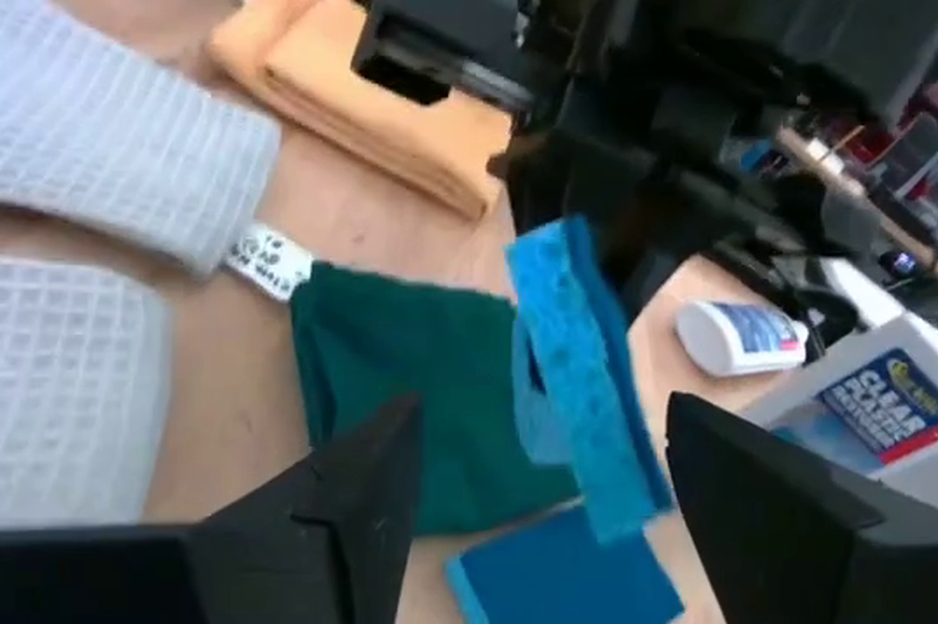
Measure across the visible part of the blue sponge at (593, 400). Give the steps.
True size ~ 6.4 cm
Edges: (546, 226), (630, 532)
Size in the image = sqrt((630 - 546)**2 + (532 - 226)**2) = 317 px
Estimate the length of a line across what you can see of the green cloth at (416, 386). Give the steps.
True size ~ 11.5 cm
Edges: (377, 276), (468, 532)
Size in the image = sqrt((468 - 377)**2 + (532 - 276)**2) = 272 px
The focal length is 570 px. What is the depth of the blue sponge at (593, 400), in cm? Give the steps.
Distance from the camera = focal length * true size / size in the image = 570 * 6.4 / 317 = 11.5 cm
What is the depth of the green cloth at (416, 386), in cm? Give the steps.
Distance from the camera = focal length * true size / size in the image = 570 * 11.5 / 272 = 24.1 cm
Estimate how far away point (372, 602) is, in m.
0.074
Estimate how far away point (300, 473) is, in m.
0.071
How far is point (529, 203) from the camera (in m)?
0.188
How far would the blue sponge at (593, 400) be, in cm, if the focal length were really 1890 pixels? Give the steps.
Distance from the camera = focal length * true size / size in the image = 1890 * 6.4 / 317 = 38.2 cm
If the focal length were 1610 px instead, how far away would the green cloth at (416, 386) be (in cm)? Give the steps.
Distance from the camera = focal length * true size / size in the image = 1610 * 11.5 / 272 = 68.1 cm
